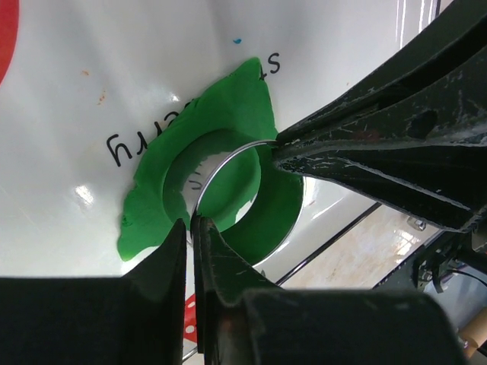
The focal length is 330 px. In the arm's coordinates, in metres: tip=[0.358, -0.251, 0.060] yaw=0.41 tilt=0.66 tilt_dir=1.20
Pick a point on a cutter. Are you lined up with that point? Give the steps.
Cutter: at (219, 163)
Spot straight below the gripper: (172, 203)
Error right in the picture ≈ 0.015 m
Error up in the picture ≈ 0.025 m
Picture right, in the arm's axes = (cos(yaw), sin(yaw)) = (cos(0.41), sin(0.41)) = (0.917, 0.399)
Picture up, in the arm's axes = (-sin(yaw), cos(yaw)) = (-0.399, 0.917)
Move = error right × picture right + error up × picture up = 0.015 × (0.917, 0.399) + 0.025 × (-0.399, 0.917) = (0.004, 0.029) m
Target = tip + move = (0.358, -0.251) + (0.004, 0.029) = (0.362, -0.222) m
Distance to move = √(0.004² + 0.029²) = 0.029 m
Lined up (within 0.02 m)? 0.029 ≥ 0.02, so no
